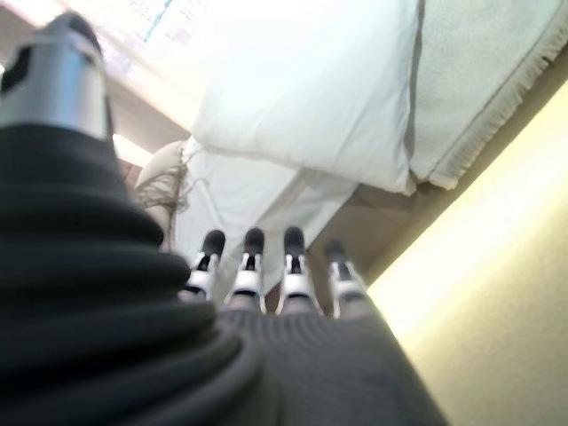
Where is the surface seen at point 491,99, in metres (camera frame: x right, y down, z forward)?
(0.436, -0.181, 0.547)

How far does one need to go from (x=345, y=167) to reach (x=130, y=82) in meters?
2.750

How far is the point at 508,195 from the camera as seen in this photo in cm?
65.1

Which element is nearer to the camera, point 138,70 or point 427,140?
point 427,140

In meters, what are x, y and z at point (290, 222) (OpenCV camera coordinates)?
(0.072, 0.073, 0.735)

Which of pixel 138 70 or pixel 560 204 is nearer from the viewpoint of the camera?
pixel 560 204

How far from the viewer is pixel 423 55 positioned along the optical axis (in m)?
0.600

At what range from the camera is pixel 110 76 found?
8.767ft

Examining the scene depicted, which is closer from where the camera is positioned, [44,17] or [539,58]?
[539,58]

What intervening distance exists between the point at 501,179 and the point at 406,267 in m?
0.279

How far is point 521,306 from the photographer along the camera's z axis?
1.836 feet

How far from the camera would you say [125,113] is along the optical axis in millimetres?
2711

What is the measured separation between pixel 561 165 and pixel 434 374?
1.764ft

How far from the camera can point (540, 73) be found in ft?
1.777

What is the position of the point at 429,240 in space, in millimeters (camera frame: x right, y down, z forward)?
(379, 106, 644)

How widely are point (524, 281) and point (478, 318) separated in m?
0.114

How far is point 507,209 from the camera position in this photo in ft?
2.196

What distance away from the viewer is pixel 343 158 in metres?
0.601

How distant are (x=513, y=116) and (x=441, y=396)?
577 mm

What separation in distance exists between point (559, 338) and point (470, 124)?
1.357 ft

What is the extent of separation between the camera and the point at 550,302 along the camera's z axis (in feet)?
1.748
